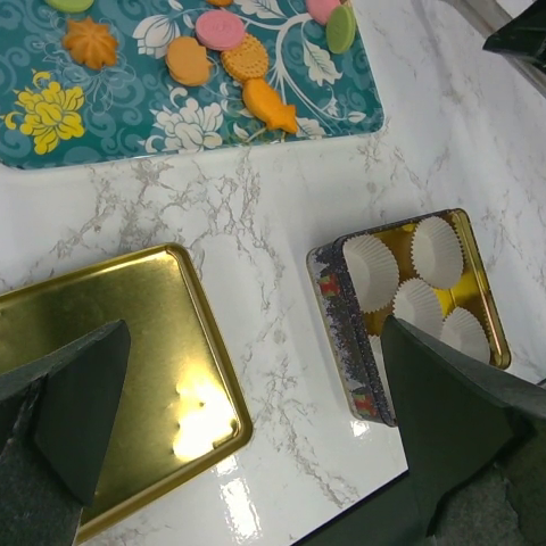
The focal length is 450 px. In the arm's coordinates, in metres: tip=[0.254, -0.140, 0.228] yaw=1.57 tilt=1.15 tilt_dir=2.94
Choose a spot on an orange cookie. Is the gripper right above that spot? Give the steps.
Orange cookie: pixel (245, 63)
Spot straight below the gripper: (140, 357)
Error right in the picture ≈ 0.076 m
Error up in the picture ≈ 0.267 m
Picture right, in the arm's axes = (cos(yaw), sin(yaw)) = (cos(1.57), sin(1.57)) = (0.001, 1.000)
Picture up, in the arm's axes = (-sin(yaw), cos(yaw)) = (-1.000, 0.001)
Move = error right * picture right + error up * picture up = 0.076 * (0.001, 1.000) + 0.267 * (-1.000, 0.001) = (-0.267, 0.076) m
Goal = tip + move = (0.254, -0.140) + (-0.267, 0.076) = (-0.013, -0.064) m
Distance to move = sqrt((-0.267)^2 + 0.076^2) = 0.278 m
Lined up (within 0.02 m)? 0.278 >= 0.02, so no
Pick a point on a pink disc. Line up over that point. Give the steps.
Pink disc: pixel (220, 29)
Spot straight below the gripper: (140, 357)
Error right in the picture ≈ 0.050 m
Error up in the picture ≈ 0.291 m
Picture right, in the arm's axes = (cos(yaw), sin(yaw)) = (cos(1.57), sin(1.57)) = (0.001, 1.000)
Picture up, in the arm's axes = (-sin(yaw), cos(yaw)) = (-1.000, 0.001)
Move = error right * picture right + error up * picture up = 0.050 * (0.001, 1.000) + 0.291 * (-1.000, 0.001) = (-0.291, 0.050) m
Goal = tip + move = (0.254, -0.140) + (-0.291, 0.050) = (-0.037, -0.090) m
Distance to move = sqrt((-0.291)^2 + 0.050^2) = 0.295 m
Already lined up (within 0.02 m)? 0.295 >= 0.02, so no
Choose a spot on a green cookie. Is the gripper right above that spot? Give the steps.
Green cookie: pixel (340, 25)
Spot straight below the gripper: (140, 357)
Error right in the picture ≈ 0.175 m
Error up in the picture ≈ 0.332 m
Picture right, in the arm's axes = (cos(yaw), sin(yaw)) = (cos(1.57), sin(1.57)) = (0.001, 1.000)
Picture up, in the arm's axes = (-sin(yaw), cos(yaw)) = (-1.000, 0.001)
Move = error right * picture right + error up * picture up = 0.175 * (0.001, 1.000) + 0.332 * (-1.000, 0.001) = (-0.332, 0.175) m
Goal = tip + move = (0.254, -0.140) + (-0.332, 0.175) = (-0.078, 0.035) m
Distance to move = sqrt((-0.332)^2 + 0.175^2) = 0.375 m
Lined up (within 0.02 m)? 0.375 >= 0.02, so no
